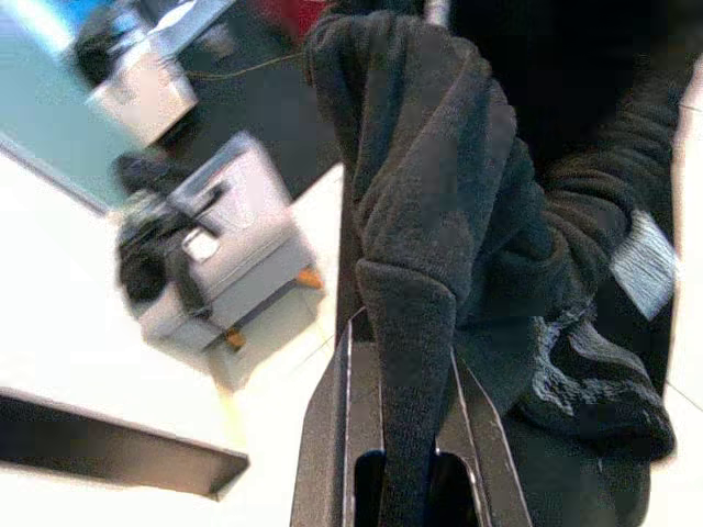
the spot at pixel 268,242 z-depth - 108.8 cm
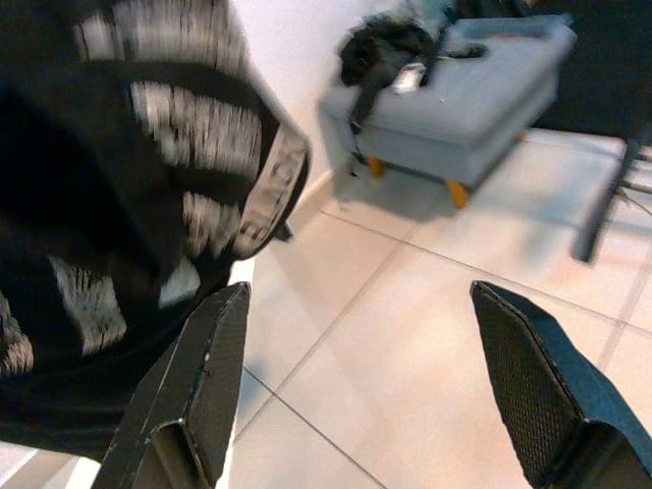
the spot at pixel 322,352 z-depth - 97.9 cm
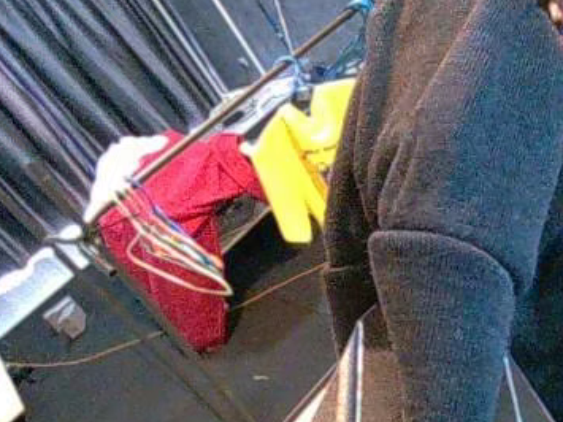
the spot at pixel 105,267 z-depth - 111.4 cm
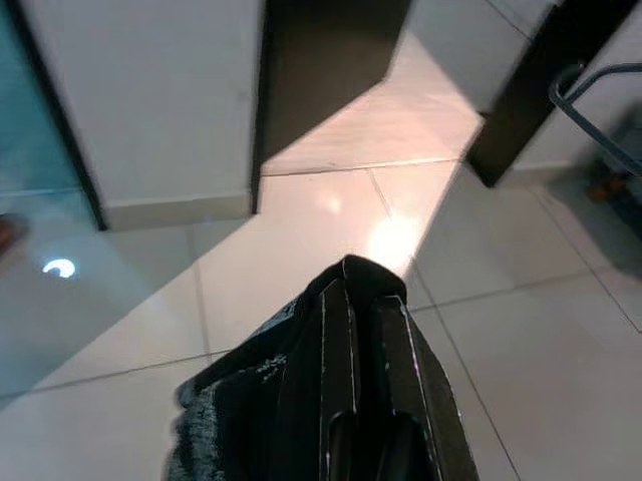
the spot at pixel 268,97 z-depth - 83.2 cm
